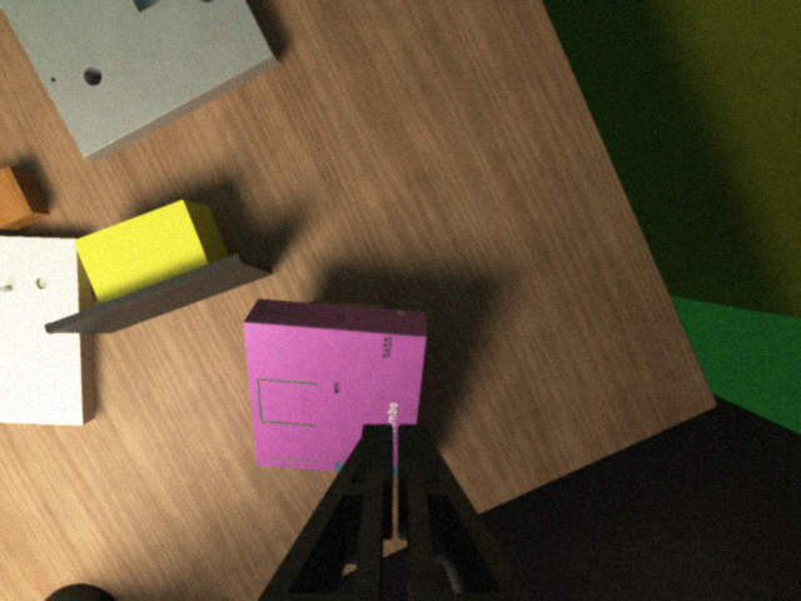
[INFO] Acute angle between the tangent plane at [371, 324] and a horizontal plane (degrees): 68°
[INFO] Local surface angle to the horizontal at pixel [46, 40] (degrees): 0°
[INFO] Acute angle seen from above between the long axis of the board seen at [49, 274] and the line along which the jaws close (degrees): 88°
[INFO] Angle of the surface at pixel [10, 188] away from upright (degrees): 89°
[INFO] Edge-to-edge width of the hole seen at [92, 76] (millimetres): 15 mm
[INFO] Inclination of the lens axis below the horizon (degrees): 84°
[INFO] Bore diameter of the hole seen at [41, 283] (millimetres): 11 mm
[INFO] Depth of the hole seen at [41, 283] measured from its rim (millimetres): 4 mm
